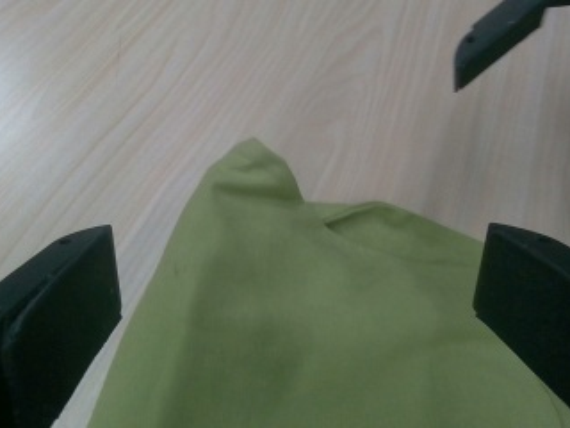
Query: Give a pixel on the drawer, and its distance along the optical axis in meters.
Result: I can't see the drawer here.
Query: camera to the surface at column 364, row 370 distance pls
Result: The surface at column 364, row 370 is at a depth of 0.193 meters.
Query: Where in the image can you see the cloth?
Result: column 326, row 312
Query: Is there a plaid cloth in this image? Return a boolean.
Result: false
